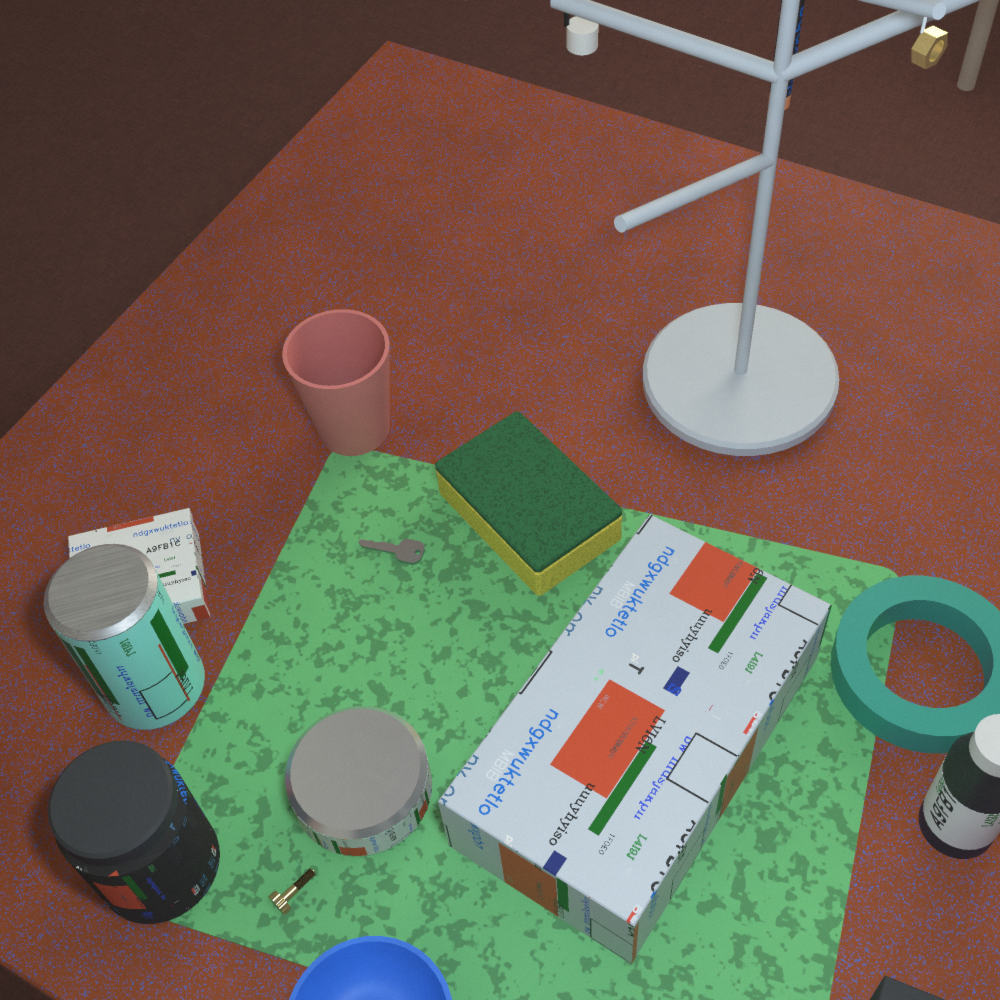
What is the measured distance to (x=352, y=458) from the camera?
95.0cm

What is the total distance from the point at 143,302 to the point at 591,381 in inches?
14.72

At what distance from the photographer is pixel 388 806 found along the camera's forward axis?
754 mm

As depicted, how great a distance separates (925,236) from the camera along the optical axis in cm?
105.1

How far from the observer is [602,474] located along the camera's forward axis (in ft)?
3.05

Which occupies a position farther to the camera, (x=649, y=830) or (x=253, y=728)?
(x=253, y=728)

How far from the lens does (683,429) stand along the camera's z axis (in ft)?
3.06

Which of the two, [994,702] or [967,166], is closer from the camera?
[994,702]

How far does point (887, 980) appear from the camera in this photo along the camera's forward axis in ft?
2.17

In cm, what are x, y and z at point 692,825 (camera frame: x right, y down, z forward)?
(10.4, 17.5, 70.2)

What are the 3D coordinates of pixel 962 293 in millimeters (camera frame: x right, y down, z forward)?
(359, -160, 1012)

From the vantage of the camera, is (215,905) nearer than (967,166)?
Yes

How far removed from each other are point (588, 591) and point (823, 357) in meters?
0.26

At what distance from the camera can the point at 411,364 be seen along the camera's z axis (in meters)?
1.00

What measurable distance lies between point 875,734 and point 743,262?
41.7 cm

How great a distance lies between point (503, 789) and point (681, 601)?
0.523 ft

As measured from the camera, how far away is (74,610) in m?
0.74
